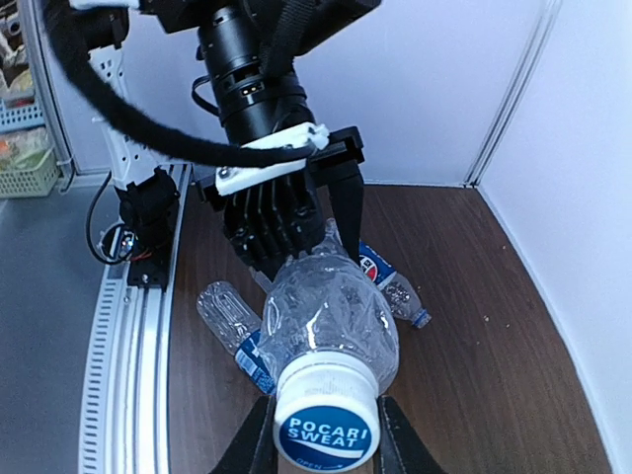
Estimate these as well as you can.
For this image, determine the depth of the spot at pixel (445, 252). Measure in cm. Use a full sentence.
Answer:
The z-distance from the camera to the spot at pixel (445, 252) is 63.5 centimetres.
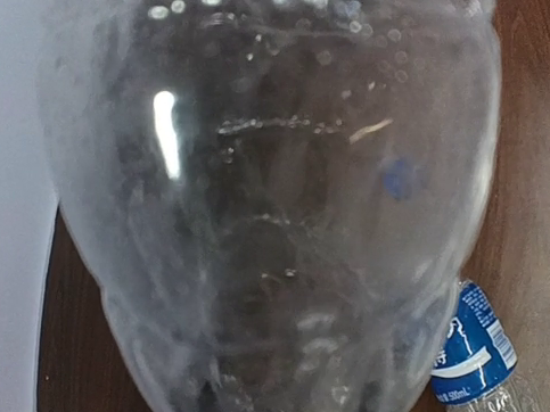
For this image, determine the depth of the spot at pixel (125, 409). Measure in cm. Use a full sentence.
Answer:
The z-distance from the camera to the spot at pixel (125, 409) is 39.7 centimetres.
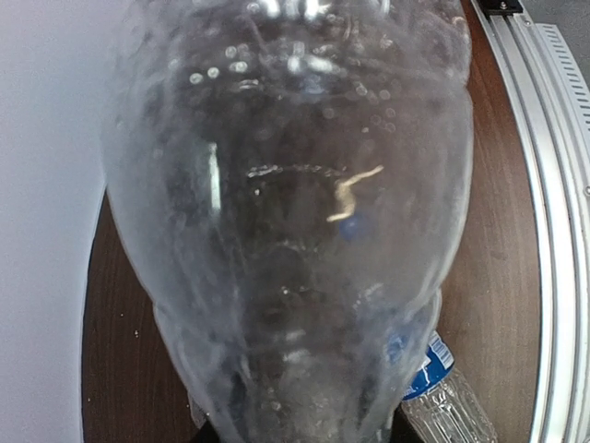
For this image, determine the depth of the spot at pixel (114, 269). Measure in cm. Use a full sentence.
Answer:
The z-distance from the camera to the spot at pixel (114, 269) is 46.5 centimetres.
